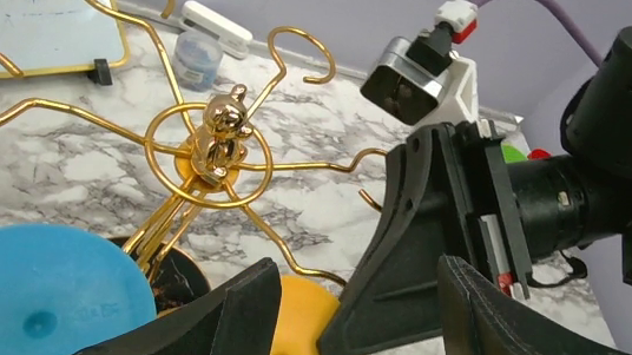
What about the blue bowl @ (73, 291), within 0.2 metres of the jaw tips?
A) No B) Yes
B) Yes
